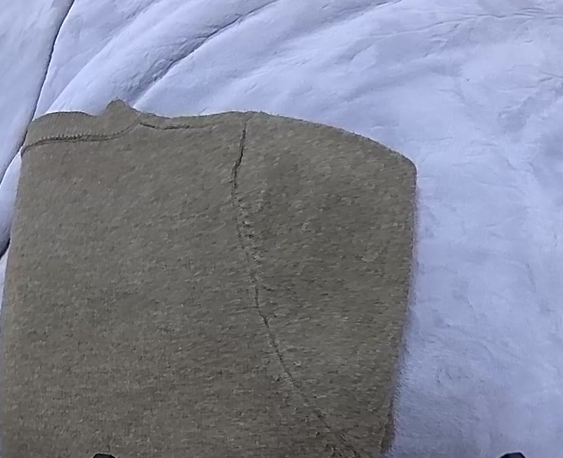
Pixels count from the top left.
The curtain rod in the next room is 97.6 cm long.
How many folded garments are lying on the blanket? one
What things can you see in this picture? folded garment, plush blanket, dark gripper tips
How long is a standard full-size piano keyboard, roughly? A standard 88-key piano keyboard is roughly 1.2 metres long.
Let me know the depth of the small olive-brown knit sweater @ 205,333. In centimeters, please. 20.0 cm
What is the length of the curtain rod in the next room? The curtain rod in the next room is 97.6 cm long.
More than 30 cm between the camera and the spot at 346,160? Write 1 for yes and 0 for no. 0
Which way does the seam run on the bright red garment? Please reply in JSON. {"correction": "the garment is olive-brown, not bright red", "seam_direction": "down from the top edge, curving to the right"}
